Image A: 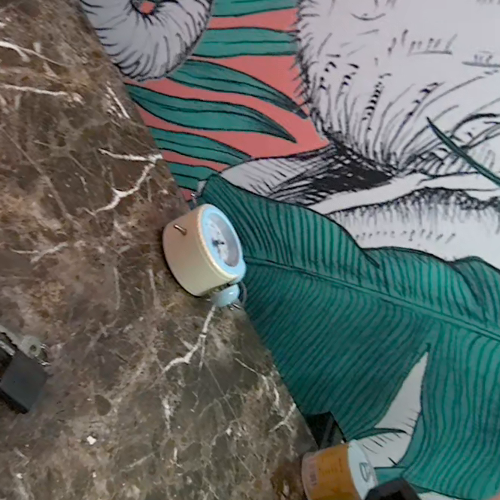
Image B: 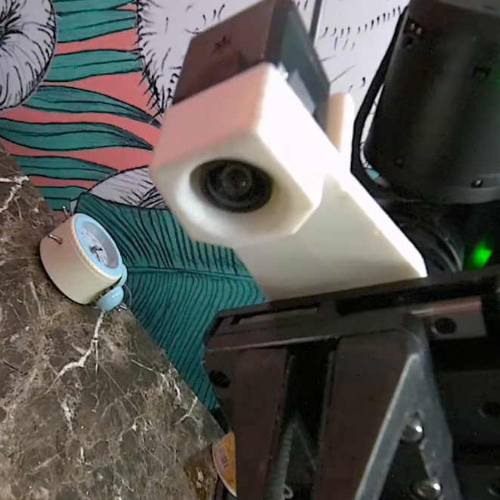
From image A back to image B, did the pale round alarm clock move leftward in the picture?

yes

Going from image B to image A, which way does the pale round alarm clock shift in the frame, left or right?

right

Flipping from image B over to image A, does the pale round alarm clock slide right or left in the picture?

right

